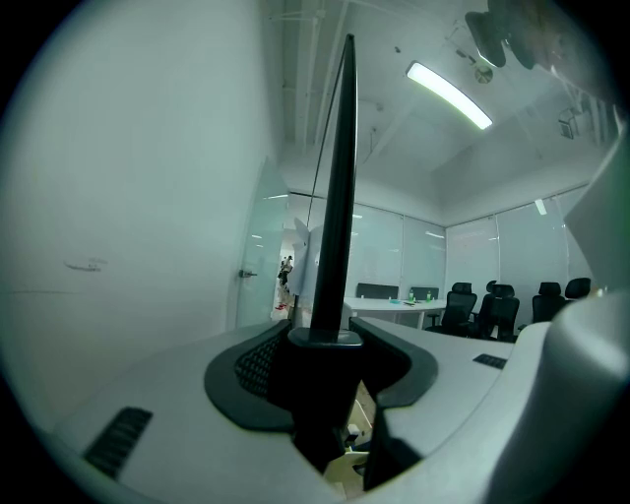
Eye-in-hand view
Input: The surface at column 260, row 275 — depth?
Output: Roughly 1.701 metres.
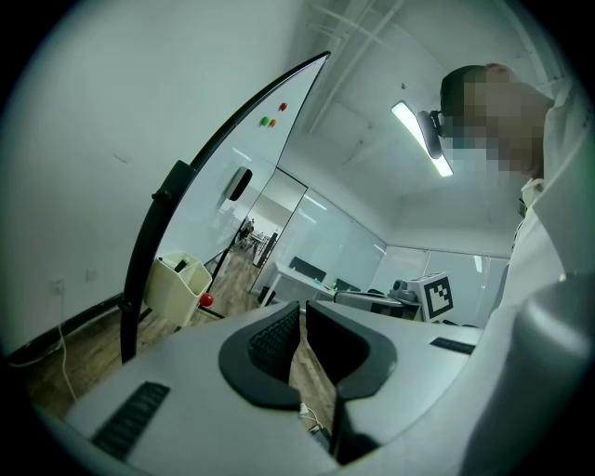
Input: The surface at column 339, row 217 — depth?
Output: Roughly 2.703 metres.
